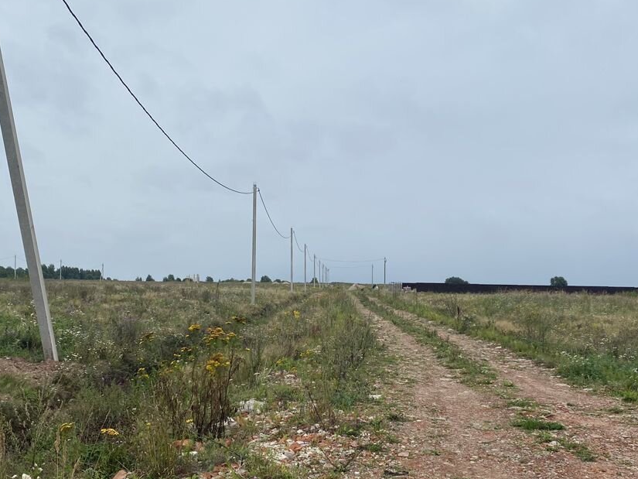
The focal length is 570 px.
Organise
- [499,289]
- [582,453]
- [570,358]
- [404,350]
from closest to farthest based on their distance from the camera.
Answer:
[582,453], [570,358], [404,350], [499,289]

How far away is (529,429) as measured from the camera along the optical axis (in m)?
6.52

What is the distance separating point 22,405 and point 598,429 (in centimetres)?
706

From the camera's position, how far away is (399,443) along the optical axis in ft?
19.8

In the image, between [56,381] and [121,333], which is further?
[121,333]

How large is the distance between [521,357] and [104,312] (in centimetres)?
1298

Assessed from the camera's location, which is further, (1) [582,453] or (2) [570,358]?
(2) [570,358]

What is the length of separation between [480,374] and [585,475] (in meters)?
5.15

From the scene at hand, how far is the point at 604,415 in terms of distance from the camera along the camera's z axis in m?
7.31

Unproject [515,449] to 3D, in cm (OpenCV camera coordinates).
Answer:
(206, 220, 583)

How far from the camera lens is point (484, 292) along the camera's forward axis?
53.5 metres

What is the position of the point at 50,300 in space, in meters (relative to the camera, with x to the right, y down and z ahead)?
(-10.24, 2.37, 21.96)

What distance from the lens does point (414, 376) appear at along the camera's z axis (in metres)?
9.99

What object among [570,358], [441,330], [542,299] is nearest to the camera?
[570,358]

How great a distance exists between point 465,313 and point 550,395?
570 inches

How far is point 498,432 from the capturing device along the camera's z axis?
644cm

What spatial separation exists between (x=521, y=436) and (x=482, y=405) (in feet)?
4.94

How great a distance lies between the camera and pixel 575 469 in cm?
517

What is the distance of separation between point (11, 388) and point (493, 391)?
738 centimetres

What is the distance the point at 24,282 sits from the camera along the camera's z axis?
33337mm

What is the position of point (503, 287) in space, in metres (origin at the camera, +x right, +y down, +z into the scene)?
(18.83, 4.96, 57.41)

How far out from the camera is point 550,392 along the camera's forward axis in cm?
874

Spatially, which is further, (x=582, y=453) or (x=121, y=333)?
(x=121, y=333)
